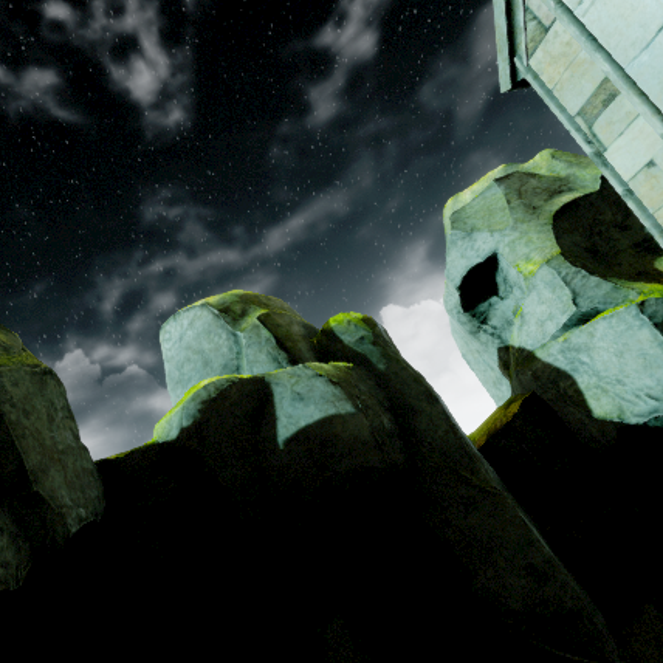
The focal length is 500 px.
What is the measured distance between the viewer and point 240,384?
5584mm

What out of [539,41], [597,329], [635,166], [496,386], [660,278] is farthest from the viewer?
[496,386]

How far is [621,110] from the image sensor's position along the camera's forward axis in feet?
16.7

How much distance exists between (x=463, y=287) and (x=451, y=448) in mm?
3392

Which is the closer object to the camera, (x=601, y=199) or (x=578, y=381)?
(x=578, y=381)

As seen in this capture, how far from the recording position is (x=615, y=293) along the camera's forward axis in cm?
655

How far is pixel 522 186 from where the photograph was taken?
842 cm

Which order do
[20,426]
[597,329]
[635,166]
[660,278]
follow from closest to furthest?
[20,426]
[635,166]
[597,329]
[660,278]

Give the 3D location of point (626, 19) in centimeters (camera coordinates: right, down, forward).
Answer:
(187, -196, 358)

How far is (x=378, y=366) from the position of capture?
21.2 feet

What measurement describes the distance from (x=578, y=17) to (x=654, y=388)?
4.05 metres

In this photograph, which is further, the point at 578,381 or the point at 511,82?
the point at 578,381

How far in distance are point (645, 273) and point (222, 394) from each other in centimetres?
590

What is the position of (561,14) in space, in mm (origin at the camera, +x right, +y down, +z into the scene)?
(1589, -2183, 3882)

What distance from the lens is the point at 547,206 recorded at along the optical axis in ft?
26.2

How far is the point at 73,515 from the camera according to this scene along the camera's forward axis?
3833mm

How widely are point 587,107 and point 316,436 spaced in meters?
4.23

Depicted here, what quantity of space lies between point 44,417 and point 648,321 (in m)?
6.34

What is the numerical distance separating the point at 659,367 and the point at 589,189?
3.43m

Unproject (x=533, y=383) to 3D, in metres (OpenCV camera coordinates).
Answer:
(2.77, 0.77, 7.10)

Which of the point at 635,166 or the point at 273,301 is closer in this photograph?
the point at 635,166

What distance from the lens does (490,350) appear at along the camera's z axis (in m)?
9.01

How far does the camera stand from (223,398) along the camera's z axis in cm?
550
